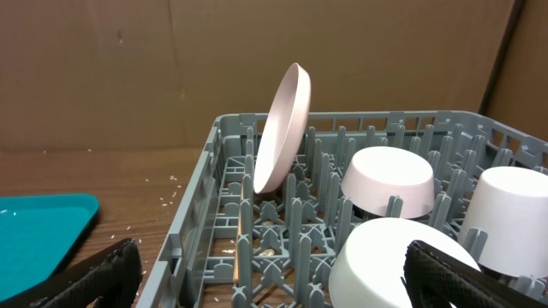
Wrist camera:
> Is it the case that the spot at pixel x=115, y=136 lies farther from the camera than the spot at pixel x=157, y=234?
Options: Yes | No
Yes
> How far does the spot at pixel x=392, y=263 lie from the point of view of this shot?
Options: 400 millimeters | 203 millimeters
203 millimeters
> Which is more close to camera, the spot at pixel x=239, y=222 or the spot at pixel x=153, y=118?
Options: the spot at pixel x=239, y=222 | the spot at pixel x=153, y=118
the spot at pixel x=239, y=222
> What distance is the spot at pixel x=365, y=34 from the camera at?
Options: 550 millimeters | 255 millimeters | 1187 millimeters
550 millimeters
